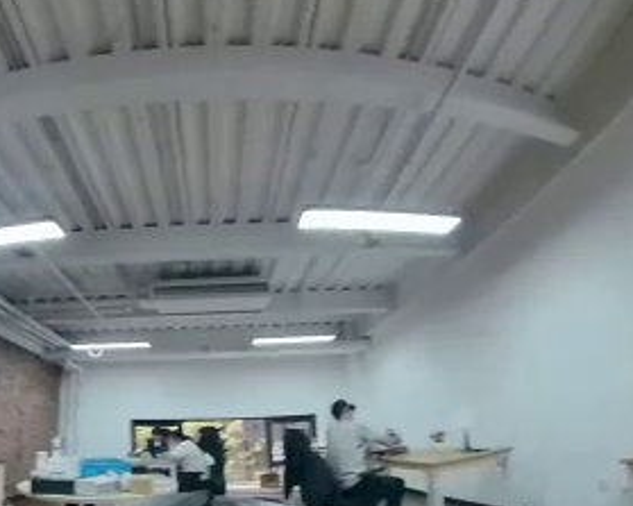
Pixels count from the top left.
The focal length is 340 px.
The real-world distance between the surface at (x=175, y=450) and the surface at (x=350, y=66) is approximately 3.93m.
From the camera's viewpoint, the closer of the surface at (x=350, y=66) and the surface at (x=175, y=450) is the surface at (x=350, y=66).
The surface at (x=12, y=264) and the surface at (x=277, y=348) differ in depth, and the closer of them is the surface at (x=12, y=264).
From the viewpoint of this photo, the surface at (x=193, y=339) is 4.74m away.
